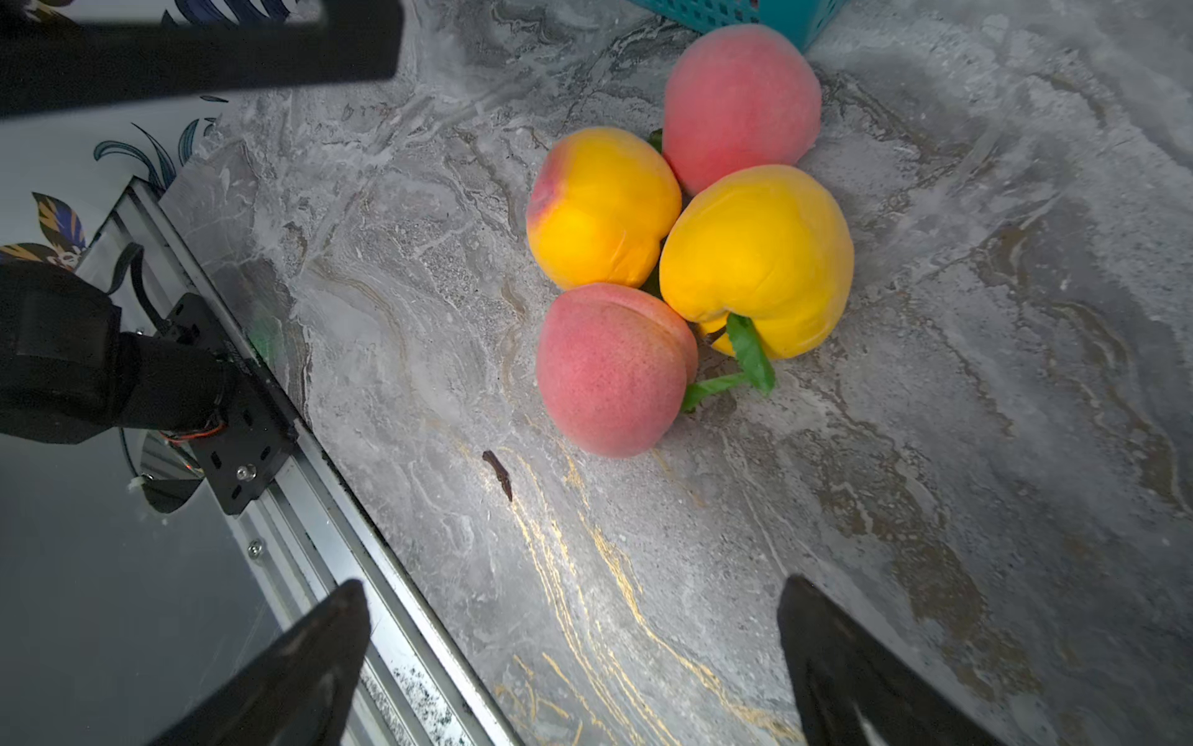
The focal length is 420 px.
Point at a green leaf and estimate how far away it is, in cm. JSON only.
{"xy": [739, 327], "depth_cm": 17.9}
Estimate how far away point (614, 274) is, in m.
0.209
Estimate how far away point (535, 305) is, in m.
0.275
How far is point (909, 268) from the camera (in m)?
0.210
